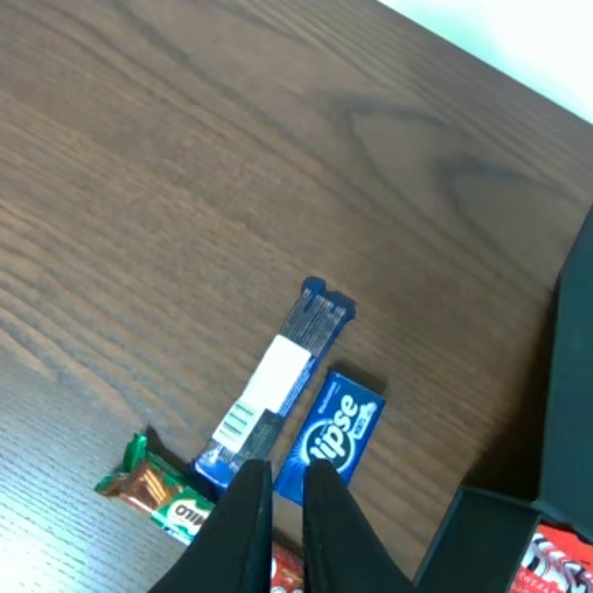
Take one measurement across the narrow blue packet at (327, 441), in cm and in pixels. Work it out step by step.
Physical size ≈ 3.7 cm
Endpoints: (301, 429), (358, 457)
Size in the image = √((358 - 301)² + (457 - 429)²) = 64 px
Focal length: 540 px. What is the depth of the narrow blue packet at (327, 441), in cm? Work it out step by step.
Depth = focal length · physical size / size in the image = 540 · 3.7 / 64 = 31.2 cm
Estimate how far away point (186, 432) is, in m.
0.323
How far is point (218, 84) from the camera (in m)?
0.372
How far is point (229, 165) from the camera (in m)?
0.361
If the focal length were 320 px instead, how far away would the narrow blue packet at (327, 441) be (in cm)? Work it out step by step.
Depth = focal length · physical size / size in the image = 320 · 3.7 / 64 = 18.5 cm
